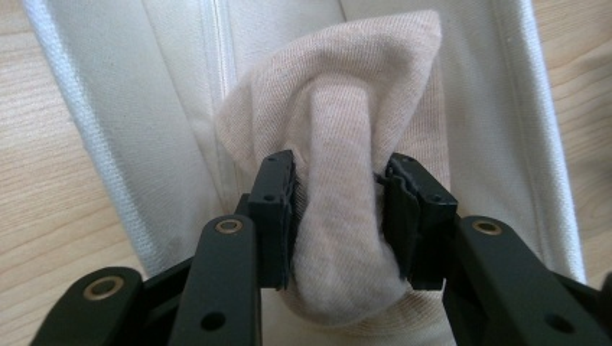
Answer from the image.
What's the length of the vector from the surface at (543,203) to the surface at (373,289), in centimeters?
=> about 5.7 cm
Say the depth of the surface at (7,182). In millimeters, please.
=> about 140 mm
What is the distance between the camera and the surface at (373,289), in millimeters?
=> about 85 mm
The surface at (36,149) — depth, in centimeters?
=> about 14.2 cm
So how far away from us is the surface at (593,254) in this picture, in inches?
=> about 9.3 in
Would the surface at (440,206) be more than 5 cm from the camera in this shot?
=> yes
